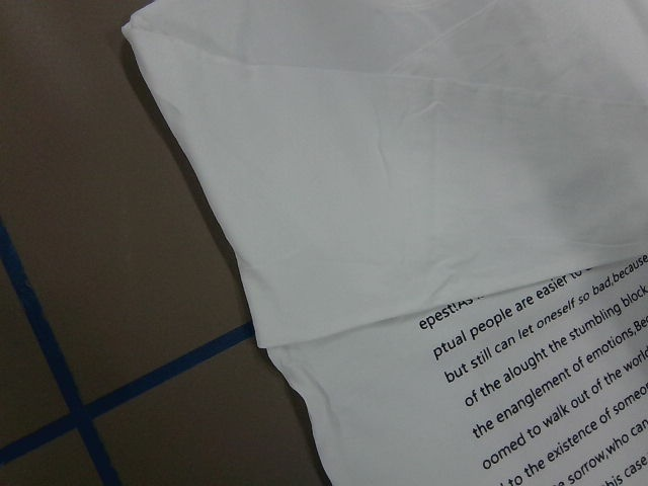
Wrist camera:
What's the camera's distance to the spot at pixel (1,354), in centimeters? 29.5 centimeters
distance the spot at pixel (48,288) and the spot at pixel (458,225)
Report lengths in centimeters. 29.8 centimeters
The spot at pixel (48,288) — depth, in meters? 0.308 meters
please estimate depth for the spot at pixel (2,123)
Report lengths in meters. 0.322 meters
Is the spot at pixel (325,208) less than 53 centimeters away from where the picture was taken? Yes
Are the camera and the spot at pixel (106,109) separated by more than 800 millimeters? No
